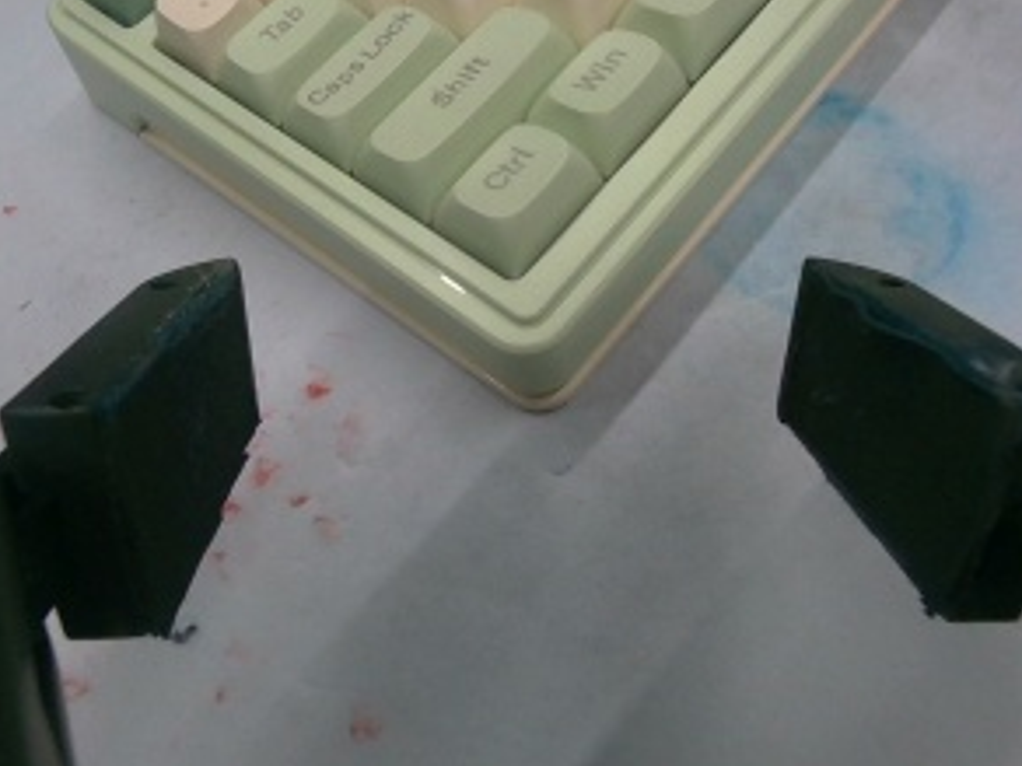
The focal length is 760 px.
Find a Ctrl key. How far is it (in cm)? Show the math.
Position in the image: (519, 197)
Edge pixels: (469, 254), (565, 142)
Apparent size = √((565 - 469)² + (254 - 142)²) = 148 px
Actual size ≈ 2.2 cm
Distance from the camera = focal length × actual size / apparent size = 760 × 2.2 / 148 = 11.3 cm
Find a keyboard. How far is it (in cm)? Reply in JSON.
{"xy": [491, 110], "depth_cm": 12.4}
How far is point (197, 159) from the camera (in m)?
0.162
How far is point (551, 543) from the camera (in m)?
0.120
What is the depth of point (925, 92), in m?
0.141
